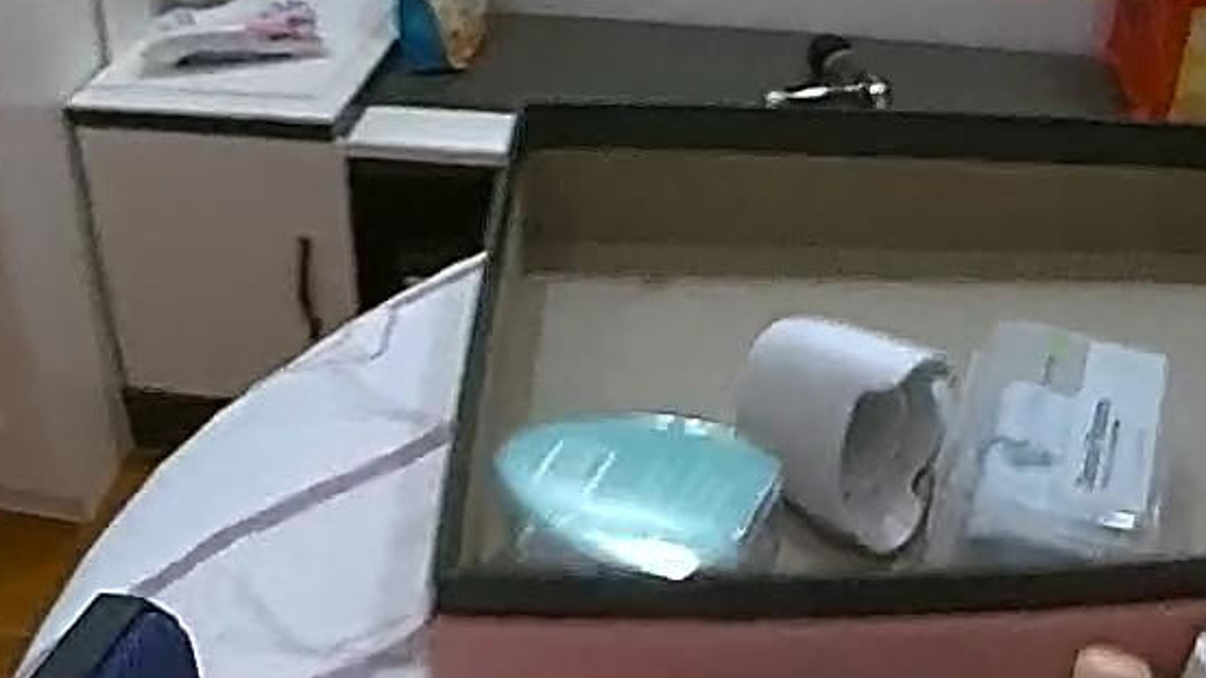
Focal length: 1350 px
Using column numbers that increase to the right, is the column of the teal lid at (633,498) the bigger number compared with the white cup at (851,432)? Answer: no
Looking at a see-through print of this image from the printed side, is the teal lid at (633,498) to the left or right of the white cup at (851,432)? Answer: left
